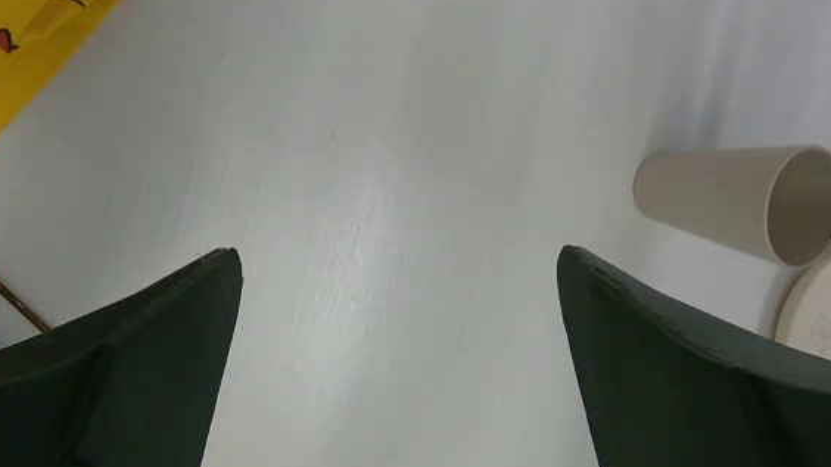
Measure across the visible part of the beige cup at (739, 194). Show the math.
Actual span ≈ 7.5 cm
Opposite edges: (739, 149), (739, 251)
Span in the image = 251 - 149 = 102 px
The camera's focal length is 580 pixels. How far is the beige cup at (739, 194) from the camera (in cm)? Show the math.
Depth = focal length × actual span / span in the image = 580 × 7.5 / 102 = 42.6 cm
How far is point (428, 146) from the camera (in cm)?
41.4
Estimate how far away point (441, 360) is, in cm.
44.2
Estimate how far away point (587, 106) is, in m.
0.466
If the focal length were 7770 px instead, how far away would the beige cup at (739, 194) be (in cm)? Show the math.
Depth = focal length × actual span / span in the image = 7770 × 7.5 / 102 = 571.3 cm
